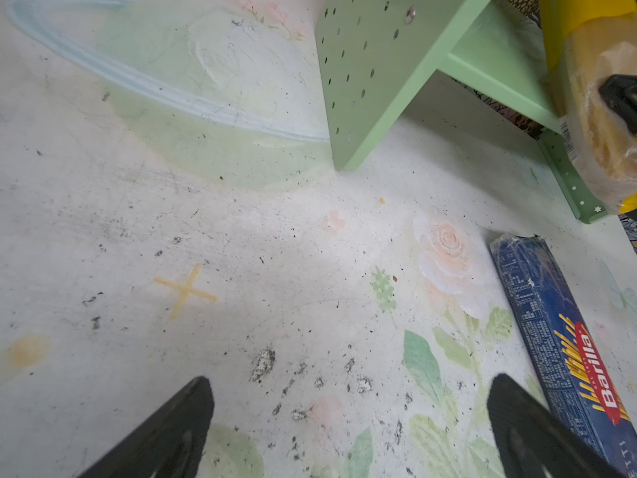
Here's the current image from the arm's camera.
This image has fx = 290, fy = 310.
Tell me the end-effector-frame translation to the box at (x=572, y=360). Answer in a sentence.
You'd move 0.206 m to the right, 0.131 m down and 0.122 m forward.
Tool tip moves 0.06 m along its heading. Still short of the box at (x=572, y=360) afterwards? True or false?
True.
